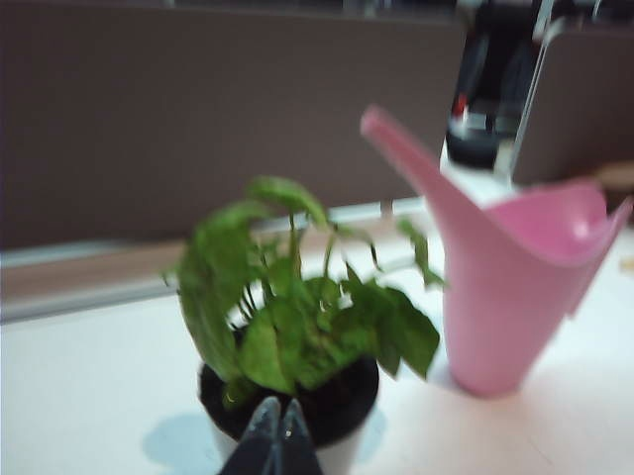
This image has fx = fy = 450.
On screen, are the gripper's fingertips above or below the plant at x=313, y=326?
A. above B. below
B
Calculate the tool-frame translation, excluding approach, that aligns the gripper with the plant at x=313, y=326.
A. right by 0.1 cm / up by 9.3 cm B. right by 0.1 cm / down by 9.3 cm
B
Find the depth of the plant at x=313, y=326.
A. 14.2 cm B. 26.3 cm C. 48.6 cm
B
